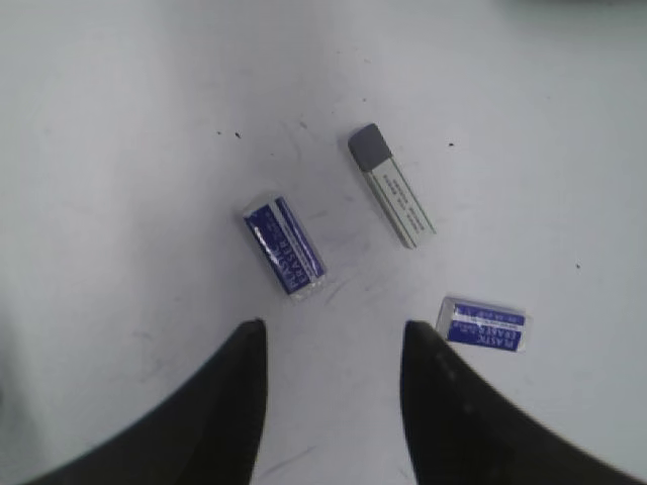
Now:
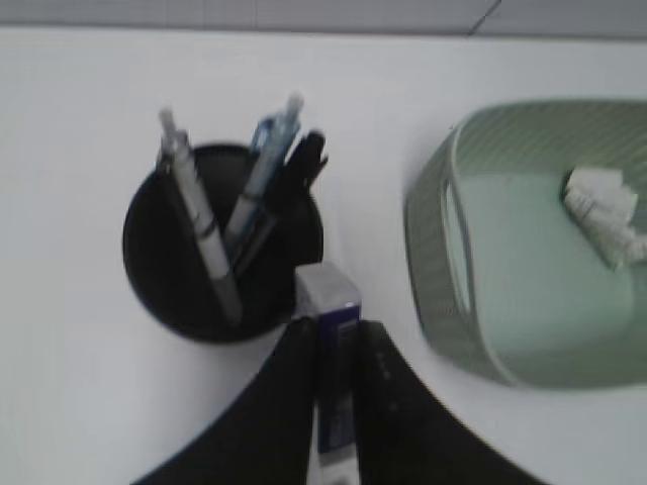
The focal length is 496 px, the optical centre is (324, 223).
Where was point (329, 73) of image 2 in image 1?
out of view
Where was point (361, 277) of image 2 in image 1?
out of view
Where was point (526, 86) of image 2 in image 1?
out of view
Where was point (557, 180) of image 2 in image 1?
out of view
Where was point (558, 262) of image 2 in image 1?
out of view
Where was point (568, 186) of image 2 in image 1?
out of view
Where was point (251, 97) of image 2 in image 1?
out of view
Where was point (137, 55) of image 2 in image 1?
out of view
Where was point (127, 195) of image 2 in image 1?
out of view
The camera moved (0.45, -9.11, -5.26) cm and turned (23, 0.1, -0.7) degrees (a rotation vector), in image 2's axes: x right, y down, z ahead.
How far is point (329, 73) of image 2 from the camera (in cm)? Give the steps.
In image 1: out of view, so can't triangulate
Depth by eye ≈ 35.0 cm
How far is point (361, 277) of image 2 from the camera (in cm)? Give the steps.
In image 1: out of view, so can't triangulate
Depth by eye ≈ 32.3 cm
